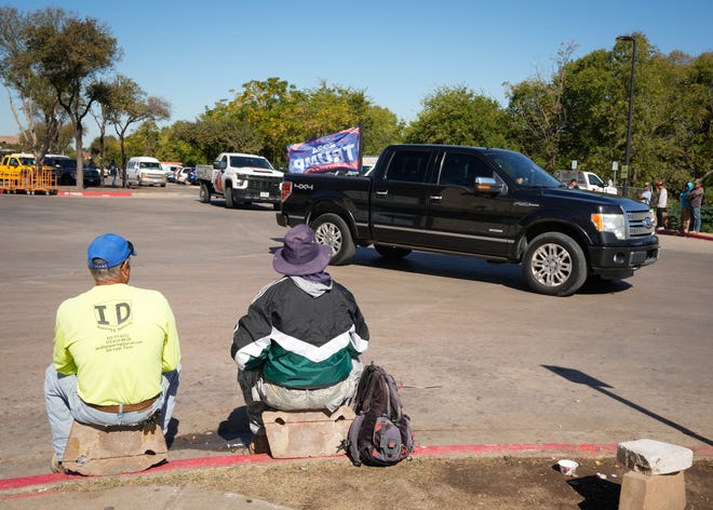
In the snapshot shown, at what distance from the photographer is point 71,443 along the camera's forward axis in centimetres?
391

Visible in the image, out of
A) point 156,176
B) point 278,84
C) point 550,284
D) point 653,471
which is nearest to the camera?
point 653,471

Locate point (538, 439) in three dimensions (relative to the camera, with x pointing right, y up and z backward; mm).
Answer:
(1207, -1221, -4848)

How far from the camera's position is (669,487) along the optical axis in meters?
3.63

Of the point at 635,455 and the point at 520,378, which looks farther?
the point at 520,378

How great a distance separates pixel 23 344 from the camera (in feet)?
22.9

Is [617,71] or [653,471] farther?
[617,71]

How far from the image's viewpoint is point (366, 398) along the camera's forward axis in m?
4.32

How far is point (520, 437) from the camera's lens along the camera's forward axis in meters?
4.88

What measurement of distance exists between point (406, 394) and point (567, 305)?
4.89 metres

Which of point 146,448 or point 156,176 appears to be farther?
point 156,176

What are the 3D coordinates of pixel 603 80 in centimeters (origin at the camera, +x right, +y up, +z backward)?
(1546, 1092, -4578)

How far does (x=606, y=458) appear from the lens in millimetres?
4465

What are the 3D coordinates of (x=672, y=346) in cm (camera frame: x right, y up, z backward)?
(332, -96, -769)

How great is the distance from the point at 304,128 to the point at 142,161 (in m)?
12.8

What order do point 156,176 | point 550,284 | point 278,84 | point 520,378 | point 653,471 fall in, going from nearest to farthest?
point 653,471
point 520,378
point 550,284
point 156,176
point 278,84

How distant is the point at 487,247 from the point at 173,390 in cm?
758

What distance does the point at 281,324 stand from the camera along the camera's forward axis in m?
4.07

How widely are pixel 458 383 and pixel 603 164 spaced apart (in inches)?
1636

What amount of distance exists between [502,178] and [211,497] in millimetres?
8268

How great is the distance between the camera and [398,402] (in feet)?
14.0

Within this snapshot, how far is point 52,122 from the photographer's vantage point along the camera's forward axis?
5012 cm

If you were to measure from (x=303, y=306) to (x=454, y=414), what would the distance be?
1.80 metres
